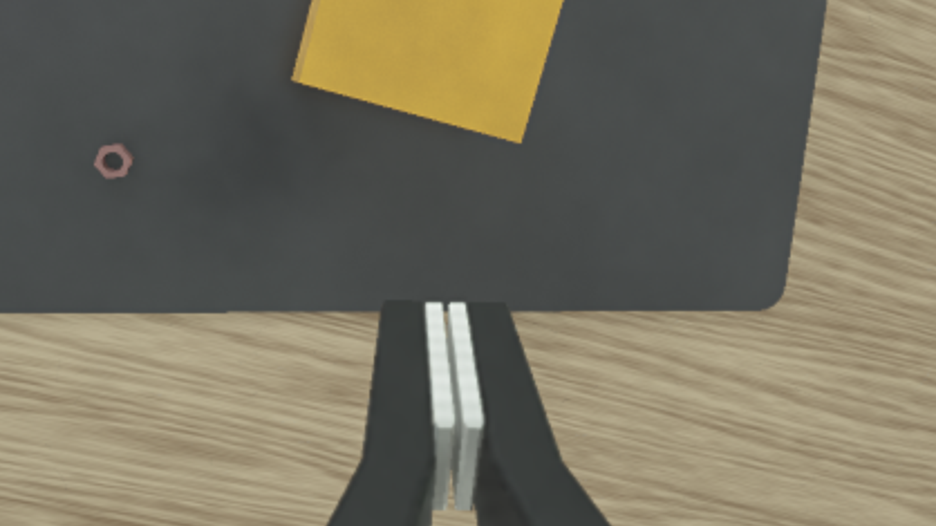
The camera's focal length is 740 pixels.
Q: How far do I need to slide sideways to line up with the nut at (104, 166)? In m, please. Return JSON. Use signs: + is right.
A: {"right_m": -0.124}
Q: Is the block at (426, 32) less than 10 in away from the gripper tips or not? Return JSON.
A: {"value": true}
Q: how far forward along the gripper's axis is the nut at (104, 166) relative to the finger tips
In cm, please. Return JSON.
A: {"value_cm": 18.7}
